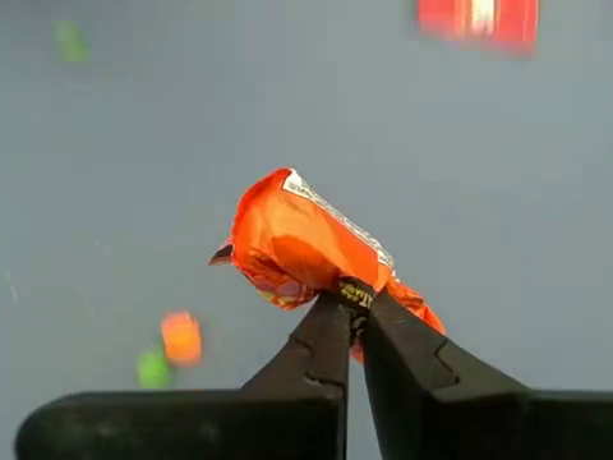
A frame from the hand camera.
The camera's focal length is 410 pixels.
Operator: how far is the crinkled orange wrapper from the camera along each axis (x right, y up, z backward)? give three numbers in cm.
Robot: -0.4, -0.4, -9.5
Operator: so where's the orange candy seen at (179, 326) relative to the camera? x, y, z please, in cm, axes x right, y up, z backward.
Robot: -6.2, -4.2, -18.4
